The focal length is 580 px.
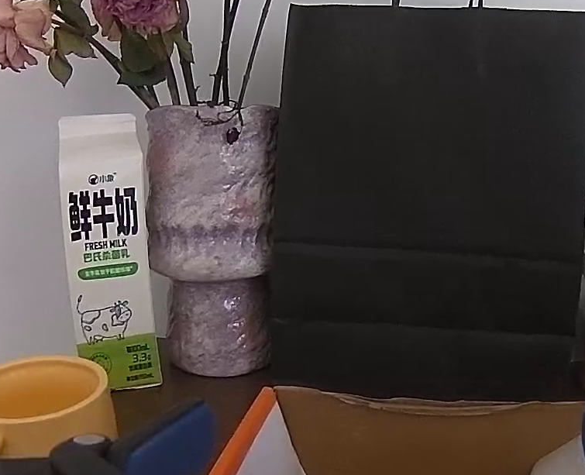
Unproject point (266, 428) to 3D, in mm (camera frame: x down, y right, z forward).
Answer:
(101, -16, 296)

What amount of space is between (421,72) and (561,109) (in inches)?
4.50

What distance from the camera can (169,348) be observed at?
0.545 m

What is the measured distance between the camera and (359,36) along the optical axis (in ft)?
1.474

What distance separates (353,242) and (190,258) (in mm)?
138

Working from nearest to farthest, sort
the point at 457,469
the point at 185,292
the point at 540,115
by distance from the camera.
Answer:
the point at 457,469, the point at 540,115, the point at 185,292

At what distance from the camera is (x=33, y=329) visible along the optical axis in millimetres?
698

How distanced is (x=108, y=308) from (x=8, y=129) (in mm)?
349

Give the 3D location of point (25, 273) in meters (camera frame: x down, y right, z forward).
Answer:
(0.041, -0.345, 0.688)

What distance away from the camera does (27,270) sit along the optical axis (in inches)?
27.05

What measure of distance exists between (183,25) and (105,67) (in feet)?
0.761

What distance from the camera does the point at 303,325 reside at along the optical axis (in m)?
0.485

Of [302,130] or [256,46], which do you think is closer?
[302,130]

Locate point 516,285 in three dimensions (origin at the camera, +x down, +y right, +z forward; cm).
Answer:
(3.8, 17.6, 43.1)

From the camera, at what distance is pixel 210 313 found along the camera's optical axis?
1.670 ft

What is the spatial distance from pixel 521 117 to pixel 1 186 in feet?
2.016

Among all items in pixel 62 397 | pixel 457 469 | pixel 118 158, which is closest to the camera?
pixel 457 469

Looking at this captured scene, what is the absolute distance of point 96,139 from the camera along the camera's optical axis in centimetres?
46.2

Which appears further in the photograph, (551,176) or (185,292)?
(185,292)

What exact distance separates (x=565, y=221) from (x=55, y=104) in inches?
22.37

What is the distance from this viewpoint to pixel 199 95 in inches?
22.10

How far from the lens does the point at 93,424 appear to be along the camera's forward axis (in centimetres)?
29.8

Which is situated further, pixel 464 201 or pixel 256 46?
pixel 256 46
